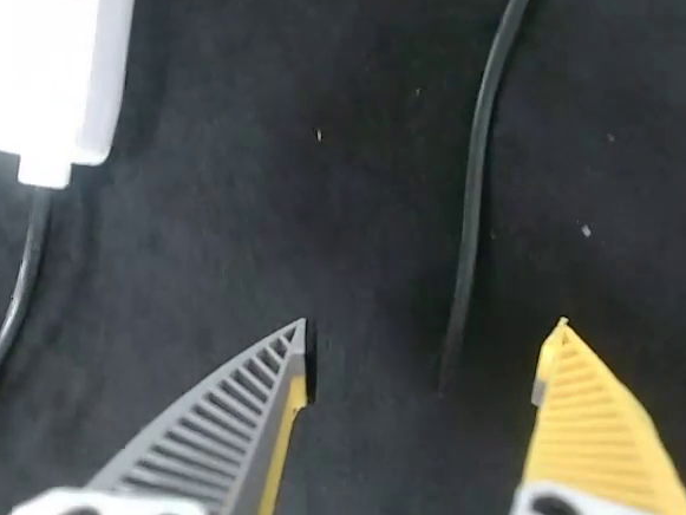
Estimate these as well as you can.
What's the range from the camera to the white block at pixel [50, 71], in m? 0.135 meters
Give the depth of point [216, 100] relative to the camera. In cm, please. 14.9 centimeters
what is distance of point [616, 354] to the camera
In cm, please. 14.8 centimeters
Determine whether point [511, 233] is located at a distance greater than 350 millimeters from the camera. no
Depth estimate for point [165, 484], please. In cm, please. 8.1 centimeters
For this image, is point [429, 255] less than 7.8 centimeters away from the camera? no
